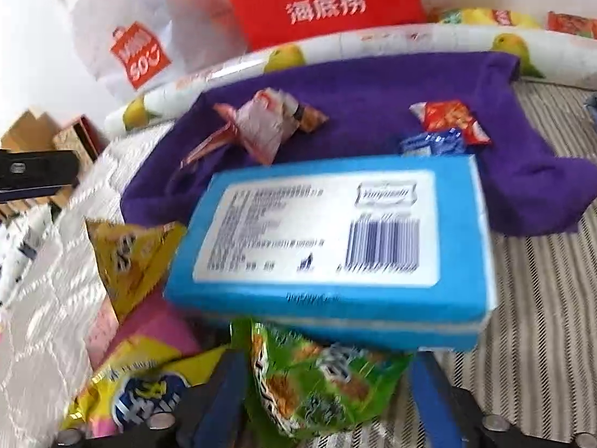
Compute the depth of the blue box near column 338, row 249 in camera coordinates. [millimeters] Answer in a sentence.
Measured from the camera, the blue box near column 338, row 249 is 141 millimeters away.
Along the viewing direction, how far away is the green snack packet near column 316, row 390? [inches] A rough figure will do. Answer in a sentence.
From the viewpoint of this photo, the green snack packet near column 316, row 390 is 5 inches away.
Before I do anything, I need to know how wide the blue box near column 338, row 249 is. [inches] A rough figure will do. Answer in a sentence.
The true width of the blue box near column 338, row 249 is 4 inches.
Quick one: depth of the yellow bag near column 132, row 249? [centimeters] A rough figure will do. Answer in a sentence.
The range from the camera to the yellow bag near column 132, row 249 is 17 centimeters.
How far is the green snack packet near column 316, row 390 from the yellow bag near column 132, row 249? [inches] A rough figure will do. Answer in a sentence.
Measured in 3D, the distance from the green snack packet near column 316, row 390 to the yellow bag near column 132, row 249 is 5 inches.
